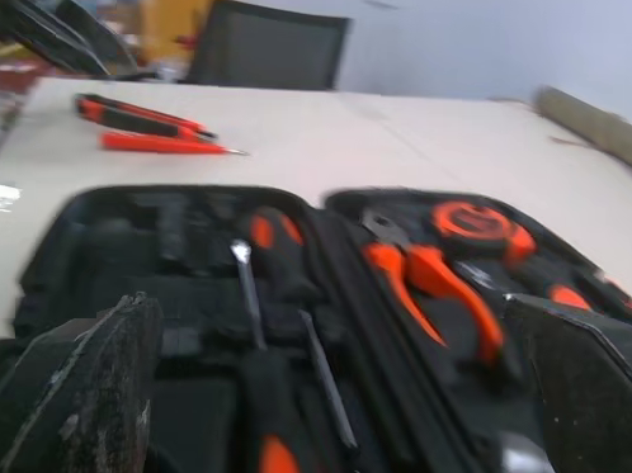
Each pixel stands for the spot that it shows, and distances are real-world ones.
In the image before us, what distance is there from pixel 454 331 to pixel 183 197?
0.587 ft

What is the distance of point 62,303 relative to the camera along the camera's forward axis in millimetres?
211

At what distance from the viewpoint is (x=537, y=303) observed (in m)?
0.090

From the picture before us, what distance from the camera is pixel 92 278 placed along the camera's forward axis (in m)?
0.249

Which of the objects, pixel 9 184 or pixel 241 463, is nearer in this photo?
pixel 241 463

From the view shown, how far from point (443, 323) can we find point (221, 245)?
129 millimetres

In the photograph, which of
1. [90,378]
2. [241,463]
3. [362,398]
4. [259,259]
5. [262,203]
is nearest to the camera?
[90,378]

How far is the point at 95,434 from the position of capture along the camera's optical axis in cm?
6.3

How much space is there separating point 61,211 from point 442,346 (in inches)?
8.16

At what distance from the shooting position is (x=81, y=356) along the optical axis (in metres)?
0.065

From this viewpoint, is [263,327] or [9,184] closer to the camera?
[263,327]

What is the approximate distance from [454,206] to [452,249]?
0.048 meters

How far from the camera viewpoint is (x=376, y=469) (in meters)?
0.168

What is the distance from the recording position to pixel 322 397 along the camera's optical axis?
192mm

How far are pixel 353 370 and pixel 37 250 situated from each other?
15.6 cm

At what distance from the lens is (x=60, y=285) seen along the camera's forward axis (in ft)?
0.705

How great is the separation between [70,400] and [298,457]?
0.115 meters

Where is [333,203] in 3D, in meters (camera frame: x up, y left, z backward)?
(0.021, -0.010, -0.326)

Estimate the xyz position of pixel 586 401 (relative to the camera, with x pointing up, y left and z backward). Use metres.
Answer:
(-0.024, -0.040, -0.073)

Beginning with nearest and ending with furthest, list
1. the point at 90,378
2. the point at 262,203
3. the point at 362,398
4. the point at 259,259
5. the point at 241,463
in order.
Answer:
the point at 90,378 → the point at 241,463 → the point at 362,398 → the point at 259,259 → the point at 262,203

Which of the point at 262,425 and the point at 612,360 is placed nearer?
the point at 612,360

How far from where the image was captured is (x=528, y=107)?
800 mm

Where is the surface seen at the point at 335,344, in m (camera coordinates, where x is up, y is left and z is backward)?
(-0.047, -0.008, -0.215)
